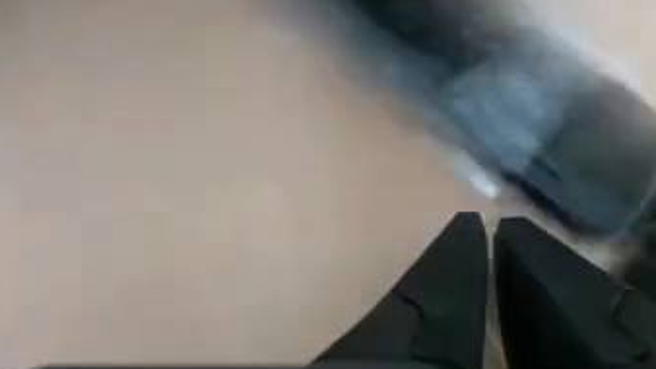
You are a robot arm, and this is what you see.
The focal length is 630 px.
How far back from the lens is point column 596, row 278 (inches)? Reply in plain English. Point column 596, row 278 is at a depth of 3.0in.
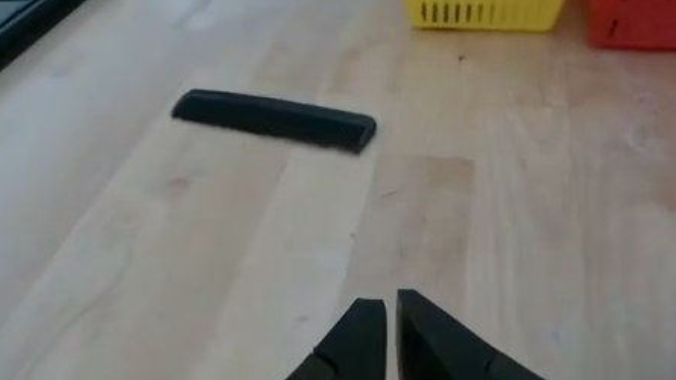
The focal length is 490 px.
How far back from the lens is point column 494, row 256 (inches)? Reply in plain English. Point column 494, row 256 is at a depth of 8.0in.
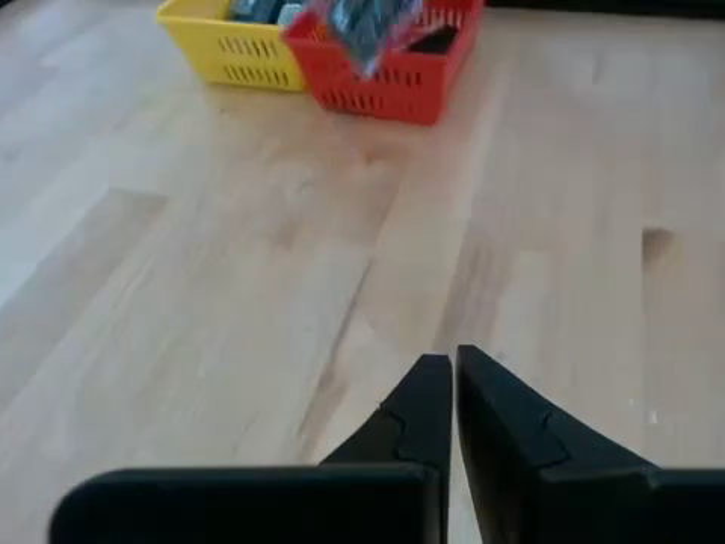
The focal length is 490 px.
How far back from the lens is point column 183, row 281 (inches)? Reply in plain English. Point column 183, row 281 is at a depth of 10.9in.
